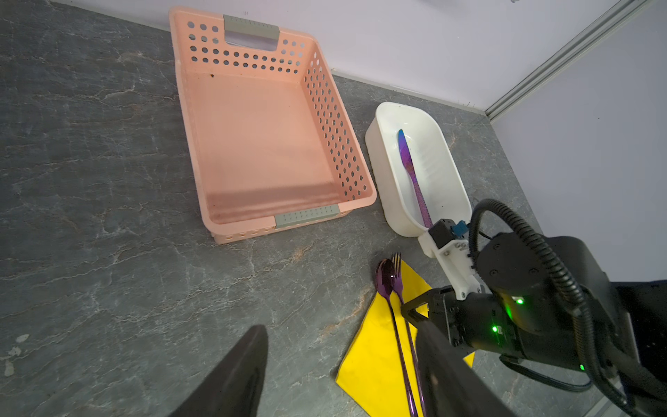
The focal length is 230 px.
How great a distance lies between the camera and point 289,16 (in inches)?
16.97

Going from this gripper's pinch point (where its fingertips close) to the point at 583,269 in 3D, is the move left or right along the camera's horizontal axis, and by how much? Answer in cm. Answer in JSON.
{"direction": "right", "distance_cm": 16.6}

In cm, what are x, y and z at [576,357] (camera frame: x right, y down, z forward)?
(18.6, 11.1, 18.2)

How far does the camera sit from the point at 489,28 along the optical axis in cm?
54.1

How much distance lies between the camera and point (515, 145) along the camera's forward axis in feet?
2.47

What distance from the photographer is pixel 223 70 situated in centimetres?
38.3

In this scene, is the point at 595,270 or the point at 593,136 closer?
the point at 595,270

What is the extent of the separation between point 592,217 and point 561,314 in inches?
25.72

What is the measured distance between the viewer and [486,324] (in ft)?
0.80

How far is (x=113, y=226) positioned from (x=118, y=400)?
15.8cm

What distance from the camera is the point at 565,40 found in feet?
2.02

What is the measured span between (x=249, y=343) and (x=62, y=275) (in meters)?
0.28

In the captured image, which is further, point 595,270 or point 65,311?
point 65,311

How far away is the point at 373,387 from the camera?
0.30 meters

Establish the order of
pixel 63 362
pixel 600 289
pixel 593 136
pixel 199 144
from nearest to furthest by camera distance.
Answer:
pixel 600 289
pixel 63 362
pixel 199 144
pixel 593 136

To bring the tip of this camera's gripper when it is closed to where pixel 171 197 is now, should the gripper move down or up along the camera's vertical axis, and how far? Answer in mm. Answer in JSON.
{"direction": "up", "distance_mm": 60}

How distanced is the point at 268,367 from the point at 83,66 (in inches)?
16.94

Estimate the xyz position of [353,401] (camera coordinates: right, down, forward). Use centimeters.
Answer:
(1.9, 22.8, 29.1)

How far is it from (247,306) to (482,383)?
272mm

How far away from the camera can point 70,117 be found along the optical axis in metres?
0.28

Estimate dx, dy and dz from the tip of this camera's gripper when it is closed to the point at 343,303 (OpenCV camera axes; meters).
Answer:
(0.009, 0.079, 0.238)

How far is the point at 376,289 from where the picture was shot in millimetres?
361

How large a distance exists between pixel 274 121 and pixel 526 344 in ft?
1.37

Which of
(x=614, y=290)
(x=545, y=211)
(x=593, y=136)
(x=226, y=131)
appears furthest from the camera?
(x=545, y=211)

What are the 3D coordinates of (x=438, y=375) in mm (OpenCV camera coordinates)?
(32, 51, 75)

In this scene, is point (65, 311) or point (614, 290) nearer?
point (614, 290)

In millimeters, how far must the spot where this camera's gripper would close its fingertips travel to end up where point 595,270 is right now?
200
